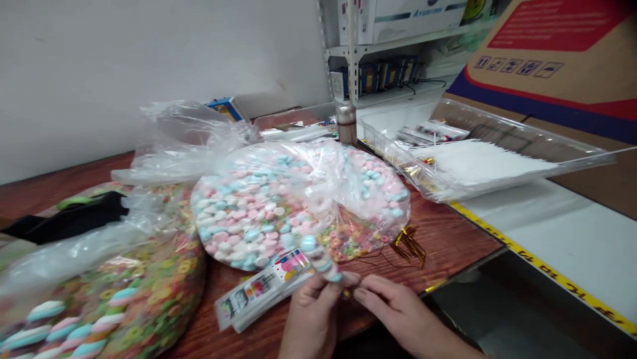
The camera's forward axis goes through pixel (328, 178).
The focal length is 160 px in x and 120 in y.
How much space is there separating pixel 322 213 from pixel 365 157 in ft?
0.879

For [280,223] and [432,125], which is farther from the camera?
[432,125]

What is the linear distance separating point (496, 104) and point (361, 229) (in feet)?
1.856

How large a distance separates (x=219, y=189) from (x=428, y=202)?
19.85 inches

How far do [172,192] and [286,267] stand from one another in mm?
361

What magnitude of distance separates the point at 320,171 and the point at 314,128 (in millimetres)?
330

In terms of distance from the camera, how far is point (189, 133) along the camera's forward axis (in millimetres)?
534

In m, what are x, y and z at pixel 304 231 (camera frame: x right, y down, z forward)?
(-0.055, 0.163, 0.364)

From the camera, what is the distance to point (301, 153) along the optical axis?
0.447 metres

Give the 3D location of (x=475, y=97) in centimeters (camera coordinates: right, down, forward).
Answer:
(43.1, -31.5, 45.6)

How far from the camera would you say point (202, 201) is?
346mm

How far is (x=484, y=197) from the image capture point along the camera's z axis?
1.235 ft

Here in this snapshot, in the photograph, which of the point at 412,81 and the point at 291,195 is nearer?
the point at 291,195

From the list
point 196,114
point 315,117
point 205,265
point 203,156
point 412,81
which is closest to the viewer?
point 205,265

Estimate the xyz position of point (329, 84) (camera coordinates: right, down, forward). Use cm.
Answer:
(1.0, -76.6, 96.3)

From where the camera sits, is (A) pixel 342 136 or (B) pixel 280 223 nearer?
(B) pixel 280 223

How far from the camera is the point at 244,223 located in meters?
0.341

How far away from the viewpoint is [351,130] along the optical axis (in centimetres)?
51.5

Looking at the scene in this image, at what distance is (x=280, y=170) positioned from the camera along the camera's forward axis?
16.11 inches

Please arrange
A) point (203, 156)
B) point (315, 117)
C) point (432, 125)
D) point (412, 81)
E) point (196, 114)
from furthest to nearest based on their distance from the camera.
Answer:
point (412, 81) → point (315, 117) → point (432, 125) → point (196, 114) → point (203, 156)

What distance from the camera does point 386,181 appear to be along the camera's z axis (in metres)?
0.403

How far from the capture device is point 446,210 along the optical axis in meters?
0.369

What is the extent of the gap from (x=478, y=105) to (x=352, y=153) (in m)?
0.411
